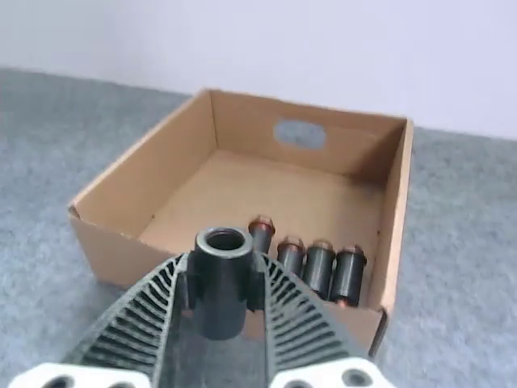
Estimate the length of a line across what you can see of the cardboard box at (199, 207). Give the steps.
Actual size: about 18.6 cm
Endpoints: (83, 190), (401, 238)
Size in pixels = sqrt((401 - 83)^2 + (238 - 190)^2) = 322 px
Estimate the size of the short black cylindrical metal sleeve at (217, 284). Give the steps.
Actual size: about 3.9 cm
Endpoints: (213, 339), (223, 228)
Size in pixels = sqrt((223 - 213)^2 + (339 - 228)^2) = 111 px
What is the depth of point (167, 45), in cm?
48.4
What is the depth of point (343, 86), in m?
0.442
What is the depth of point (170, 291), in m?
0.104
